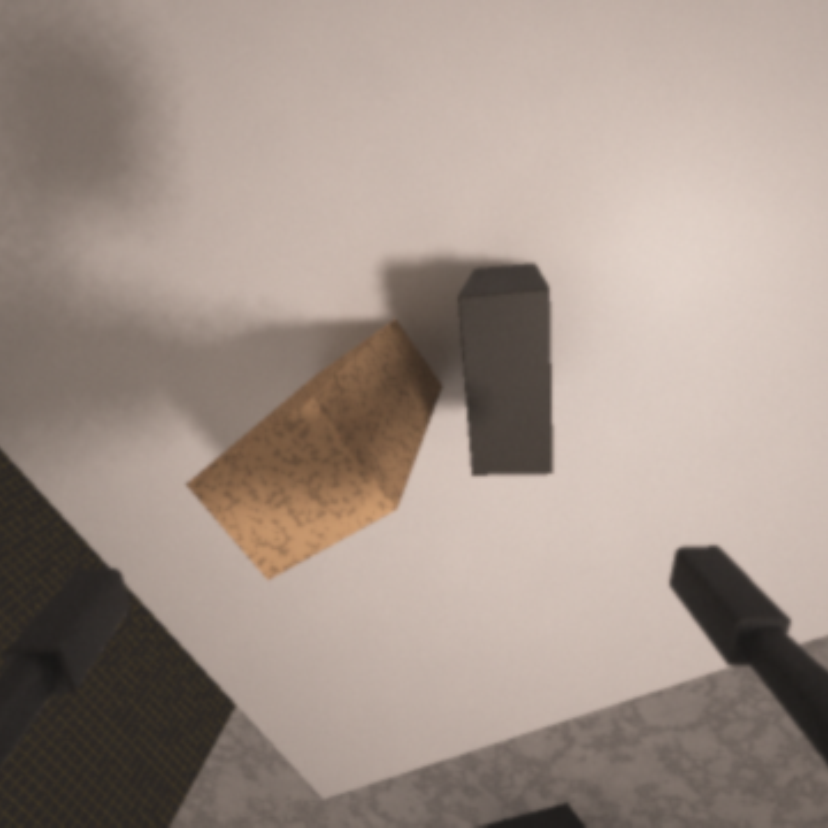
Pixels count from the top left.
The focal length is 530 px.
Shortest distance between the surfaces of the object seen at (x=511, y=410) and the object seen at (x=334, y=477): 2 centimetres
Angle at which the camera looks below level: 67 deg
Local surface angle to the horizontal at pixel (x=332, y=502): 0 deg
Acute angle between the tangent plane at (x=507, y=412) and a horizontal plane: 0 deg
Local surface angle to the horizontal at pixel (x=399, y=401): 90 deg
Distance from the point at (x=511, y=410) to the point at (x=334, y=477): 7 centimetres
